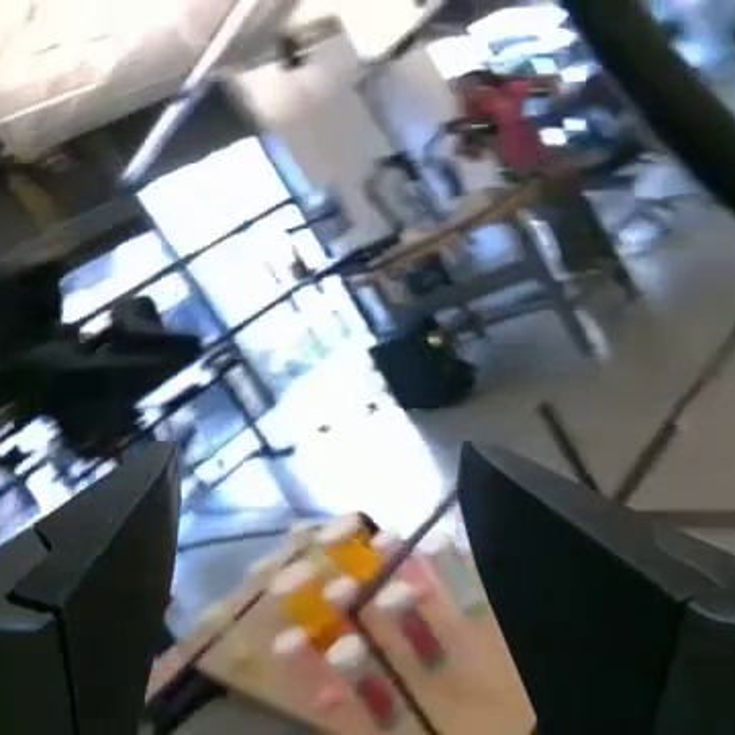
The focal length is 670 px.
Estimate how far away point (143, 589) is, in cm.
8.5
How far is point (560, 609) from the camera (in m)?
0.077
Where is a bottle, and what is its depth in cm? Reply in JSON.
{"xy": [395, 601], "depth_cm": 47.0}
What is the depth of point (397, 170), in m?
4.131
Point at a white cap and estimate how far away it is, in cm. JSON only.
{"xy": [346, 654], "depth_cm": 46.3}
